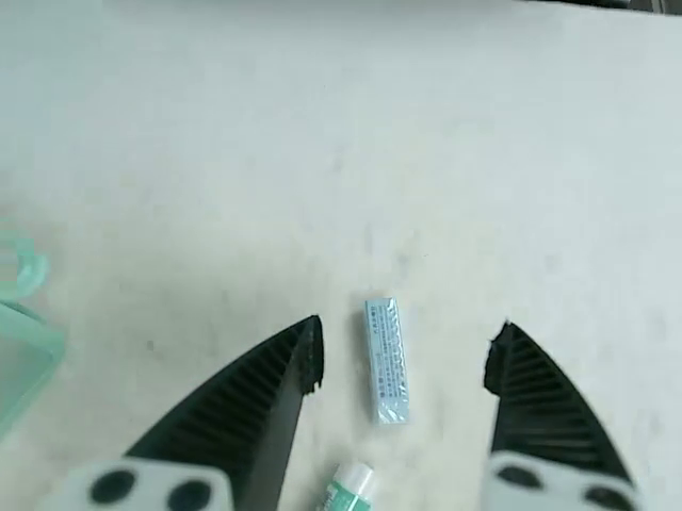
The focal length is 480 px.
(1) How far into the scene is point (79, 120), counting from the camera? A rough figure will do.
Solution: 0.32 m
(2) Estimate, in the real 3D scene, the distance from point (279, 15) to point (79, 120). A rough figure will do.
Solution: 0.16 m
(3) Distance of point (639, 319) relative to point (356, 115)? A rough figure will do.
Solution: 0.21 m
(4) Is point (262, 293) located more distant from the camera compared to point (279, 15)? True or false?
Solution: false
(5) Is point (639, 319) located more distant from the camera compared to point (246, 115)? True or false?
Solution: false
